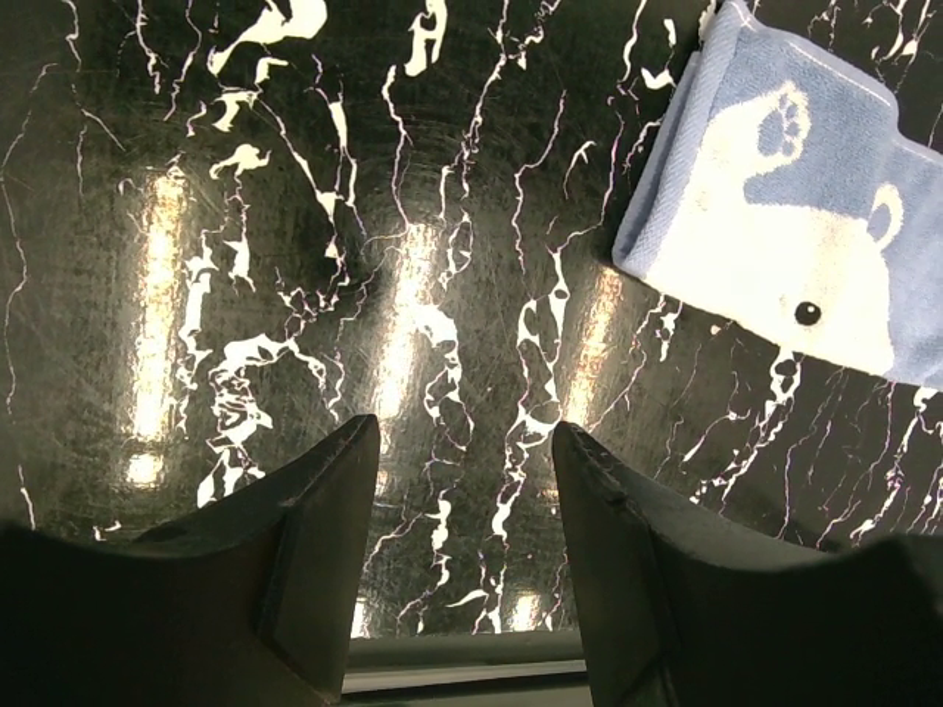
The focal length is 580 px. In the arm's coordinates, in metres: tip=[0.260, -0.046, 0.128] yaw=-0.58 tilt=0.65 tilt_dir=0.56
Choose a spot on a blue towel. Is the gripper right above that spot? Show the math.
Blue towel: pixel (784, 214)
Where the gripper would land: (386, 330)
Error right in the image ≈ 0.205 m
Error up in the image ≈ 0.053 m
Image right, in the arm's axes = (cos(yaw), sin(yaw)) = (cos(-0.58), sin(-0.58)) = (0.836, -0.548)
Image up, in the arm's axes = (-sin(yaw), cos(yaw)) = (0.548, 0.836)
Move = error right × image right + error up × image up = 0.205 × (0.836, -0.548) + 0.053 × (0.548, 0.836) = (0.200, -0.068) m
Goal = tip + move = (0.260, -0.046) + (0.200, -0.068) = (0.460, -0.114) m
Distance to move = √(0.200² + (-0.068)²) = 0.211 m
Lined up (within 0.02 m)? 0.211 ≥ 0.02, so no
